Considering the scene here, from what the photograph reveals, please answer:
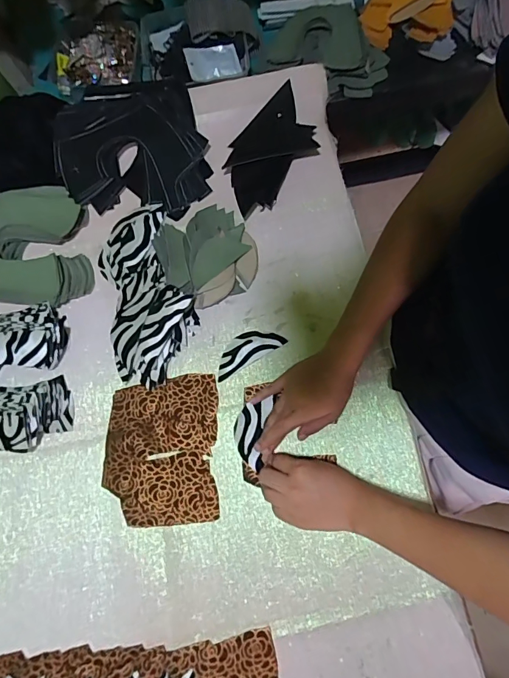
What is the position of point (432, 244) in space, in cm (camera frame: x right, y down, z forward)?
(17.0, -9.1, 38.9)

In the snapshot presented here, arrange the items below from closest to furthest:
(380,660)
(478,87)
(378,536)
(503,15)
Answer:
(378,536) → (380,660) → (503,15) → (478,87)

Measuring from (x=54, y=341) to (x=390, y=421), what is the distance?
443mm

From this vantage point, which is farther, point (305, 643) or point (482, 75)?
point (482, 75)

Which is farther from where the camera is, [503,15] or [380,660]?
[503,15]

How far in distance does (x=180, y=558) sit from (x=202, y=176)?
51.7cm

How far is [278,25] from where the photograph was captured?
0.81m

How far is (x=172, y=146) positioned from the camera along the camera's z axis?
1.989 ft

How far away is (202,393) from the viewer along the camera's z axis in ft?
1.81

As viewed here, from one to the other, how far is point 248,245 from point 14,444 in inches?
15.44

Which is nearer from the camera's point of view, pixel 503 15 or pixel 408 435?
pixel 408 435

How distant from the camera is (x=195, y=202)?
610 mm

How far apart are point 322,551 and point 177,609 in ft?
0.59

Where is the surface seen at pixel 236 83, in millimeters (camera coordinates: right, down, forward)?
(-30, -418, 652)

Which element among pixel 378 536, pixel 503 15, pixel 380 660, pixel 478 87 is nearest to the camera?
pixel 378 536

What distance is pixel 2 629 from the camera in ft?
1.68

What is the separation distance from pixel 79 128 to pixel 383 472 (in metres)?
0.64

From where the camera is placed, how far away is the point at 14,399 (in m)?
0.53

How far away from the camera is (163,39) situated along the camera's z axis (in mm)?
789

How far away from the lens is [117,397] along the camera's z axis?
1.834 ft

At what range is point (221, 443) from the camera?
0.54 m

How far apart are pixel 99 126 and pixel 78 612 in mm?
642

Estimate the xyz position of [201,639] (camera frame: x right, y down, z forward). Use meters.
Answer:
(-0.059, 0.337, 0.495)
